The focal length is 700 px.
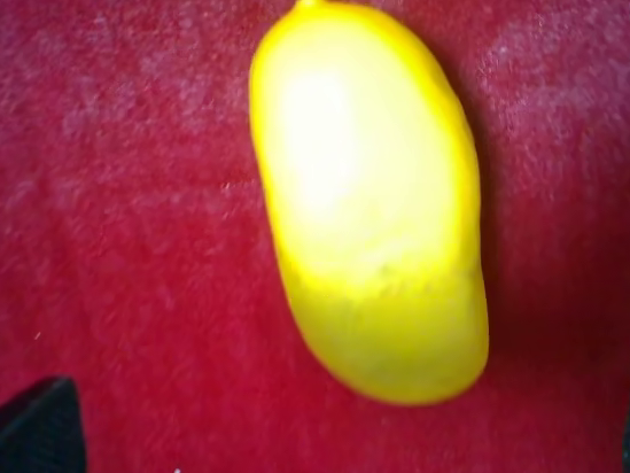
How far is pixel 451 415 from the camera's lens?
231 mm

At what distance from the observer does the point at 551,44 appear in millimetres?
206

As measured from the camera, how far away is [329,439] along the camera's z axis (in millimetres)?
236

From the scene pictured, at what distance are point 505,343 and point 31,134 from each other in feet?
0.548

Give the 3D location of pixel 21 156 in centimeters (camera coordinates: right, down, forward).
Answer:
(-9.5, -2.6, 23.0)

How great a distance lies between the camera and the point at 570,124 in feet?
0.689

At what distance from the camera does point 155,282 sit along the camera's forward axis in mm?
233

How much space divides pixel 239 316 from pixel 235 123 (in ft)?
0.207

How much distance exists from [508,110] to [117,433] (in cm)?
16.7

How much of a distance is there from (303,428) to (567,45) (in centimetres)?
14.7

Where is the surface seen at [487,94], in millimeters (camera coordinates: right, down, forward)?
(52, -43, 211)

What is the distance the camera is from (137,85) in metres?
0.224

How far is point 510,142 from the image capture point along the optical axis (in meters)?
0.212

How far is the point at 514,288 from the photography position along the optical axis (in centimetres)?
22.1

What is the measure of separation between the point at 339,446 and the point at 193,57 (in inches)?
5.34

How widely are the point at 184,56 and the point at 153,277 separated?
72mm

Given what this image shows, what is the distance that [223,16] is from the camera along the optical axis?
0.218 meters

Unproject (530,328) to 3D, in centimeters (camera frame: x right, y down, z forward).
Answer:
(6.9, 3.0, 22.3)
